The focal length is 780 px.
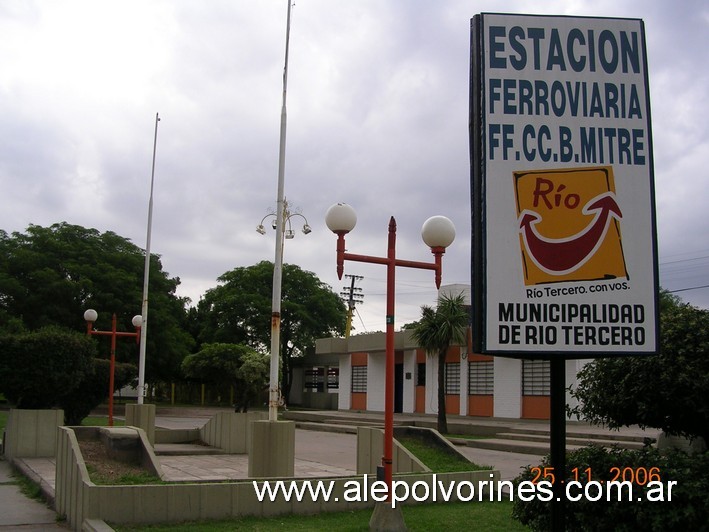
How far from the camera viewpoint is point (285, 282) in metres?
58.7

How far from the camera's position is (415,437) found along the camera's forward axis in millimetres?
15444

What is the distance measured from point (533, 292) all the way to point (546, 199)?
2.05 ft

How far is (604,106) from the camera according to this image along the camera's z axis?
207 inches

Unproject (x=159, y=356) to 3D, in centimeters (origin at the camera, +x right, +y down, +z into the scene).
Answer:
(-1134, 526, 4516)

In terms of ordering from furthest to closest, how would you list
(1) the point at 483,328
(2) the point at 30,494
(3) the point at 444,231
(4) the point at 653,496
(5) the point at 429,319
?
(5) the point at 429,319 > (2) the point at 30,494 > (3) the point at 444,231 > (4) the point at 653,496 > (1) the point at 483,328

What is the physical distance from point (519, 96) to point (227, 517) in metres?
6.89

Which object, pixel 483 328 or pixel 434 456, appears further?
pixel 434 456

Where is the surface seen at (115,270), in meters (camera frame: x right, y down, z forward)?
(-13.69, 0.26, 44.51)

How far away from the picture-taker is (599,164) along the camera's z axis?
204 inches

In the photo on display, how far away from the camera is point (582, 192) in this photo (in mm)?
5116

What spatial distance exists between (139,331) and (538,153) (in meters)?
23.0

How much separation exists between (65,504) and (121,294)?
113 feet

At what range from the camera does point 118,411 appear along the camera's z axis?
147ft

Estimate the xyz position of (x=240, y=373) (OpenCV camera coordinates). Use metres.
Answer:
(-3.28, 3.09, 22.35)

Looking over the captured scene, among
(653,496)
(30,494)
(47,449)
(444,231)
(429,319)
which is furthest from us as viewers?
(429,319)

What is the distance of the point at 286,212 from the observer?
15.3 m

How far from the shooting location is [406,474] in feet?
38.9

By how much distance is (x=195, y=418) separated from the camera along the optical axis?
41630mm

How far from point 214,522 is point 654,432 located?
21362 mm

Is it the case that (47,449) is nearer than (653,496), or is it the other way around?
(653,496)

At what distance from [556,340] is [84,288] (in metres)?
41.2

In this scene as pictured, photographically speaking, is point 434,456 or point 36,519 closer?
point 36,519
